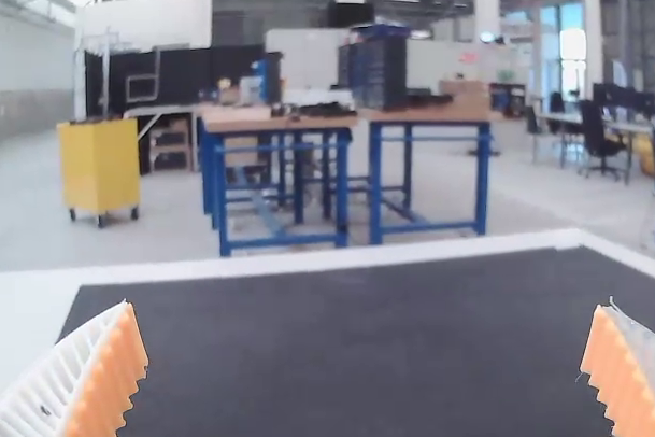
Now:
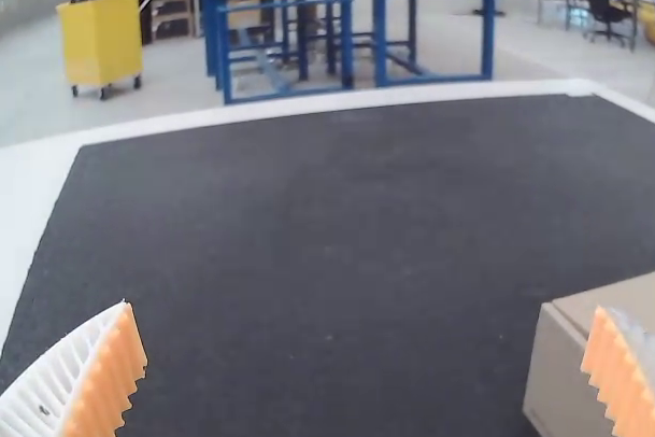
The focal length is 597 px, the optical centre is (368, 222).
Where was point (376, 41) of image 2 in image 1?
[372, 185]
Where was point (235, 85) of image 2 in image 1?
[230, 226]
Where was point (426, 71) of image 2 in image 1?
[420, 218]
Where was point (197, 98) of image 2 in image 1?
[193, 238]
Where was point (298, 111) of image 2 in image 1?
[294, 269]
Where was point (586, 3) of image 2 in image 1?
[582, 138]
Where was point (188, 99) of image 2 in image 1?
[185, 236]
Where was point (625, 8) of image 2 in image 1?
[620, 140]
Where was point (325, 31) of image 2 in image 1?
[321, 174]
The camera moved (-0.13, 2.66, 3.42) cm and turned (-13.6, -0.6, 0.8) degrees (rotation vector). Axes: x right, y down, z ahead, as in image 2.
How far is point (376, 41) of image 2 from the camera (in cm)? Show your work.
Same point in image 1: (372, 185)
Lens distortion: too large to triangulate
Estimated depth ≈ 317.8 cm
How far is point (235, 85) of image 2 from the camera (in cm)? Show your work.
Same point in image 1: (230, 226)
Lens distortion: too large to triangulate
Estimated depth ≈ 403.0 cm
